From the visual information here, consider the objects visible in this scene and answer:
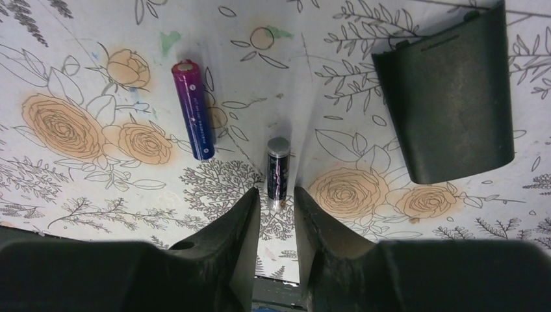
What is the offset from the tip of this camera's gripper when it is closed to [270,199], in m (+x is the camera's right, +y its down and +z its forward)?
(-0.003, 0.004, 0.002)

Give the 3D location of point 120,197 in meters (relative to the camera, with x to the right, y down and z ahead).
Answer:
(-0.097, 0.024, 0.172)

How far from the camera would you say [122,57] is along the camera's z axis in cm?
11.1

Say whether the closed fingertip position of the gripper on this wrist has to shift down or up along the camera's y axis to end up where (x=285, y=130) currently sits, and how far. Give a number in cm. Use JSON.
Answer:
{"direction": "up", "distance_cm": 3.1}

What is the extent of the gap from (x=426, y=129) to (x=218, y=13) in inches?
3.46

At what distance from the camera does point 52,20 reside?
4.10 inches

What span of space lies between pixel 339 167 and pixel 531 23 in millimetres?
84

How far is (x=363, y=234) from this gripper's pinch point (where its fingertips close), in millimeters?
62

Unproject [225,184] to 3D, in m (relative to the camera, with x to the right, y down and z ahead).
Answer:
(-0.028, 0.014, 0.153)

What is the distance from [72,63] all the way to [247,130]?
0.08 metres

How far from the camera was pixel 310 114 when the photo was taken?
0.12 meters

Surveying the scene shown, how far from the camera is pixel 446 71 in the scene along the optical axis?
95mm

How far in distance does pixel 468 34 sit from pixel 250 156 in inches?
3.80

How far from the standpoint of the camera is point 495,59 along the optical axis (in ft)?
0.30

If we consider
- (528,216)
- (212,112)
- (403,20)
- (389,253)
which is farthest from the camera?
(528,216)

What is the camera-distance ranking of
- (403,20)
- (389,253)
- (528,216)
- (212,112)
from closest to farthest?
(389,253) → (403,20) → (212,112) → (528,216)

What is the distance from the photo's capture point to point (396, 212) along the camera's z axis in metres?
0.15

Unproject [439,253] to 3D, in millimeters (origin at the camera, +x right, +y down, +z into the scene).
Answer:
(19, 11, 33)

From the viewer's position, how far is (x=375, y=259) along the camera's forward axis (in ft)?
0.11

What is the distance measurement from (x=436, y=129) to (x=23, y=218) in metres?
0.27

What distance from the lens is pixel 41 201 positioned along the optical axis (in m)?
0.18

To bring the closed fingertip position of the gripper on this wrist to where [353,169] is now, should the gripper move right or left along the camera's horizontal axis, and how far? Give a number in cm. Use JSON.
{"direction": "right", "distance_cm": 3.7}

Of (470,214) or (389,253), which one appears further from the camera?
(470,214)

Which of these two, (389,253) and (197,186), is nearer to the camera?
(389,253)

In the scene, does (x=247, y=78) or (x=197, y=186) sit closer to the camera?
(x=247, y=78)

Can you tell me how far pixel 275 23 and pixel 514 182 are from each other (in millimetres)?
130

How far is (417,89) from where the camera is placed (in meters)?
0.10
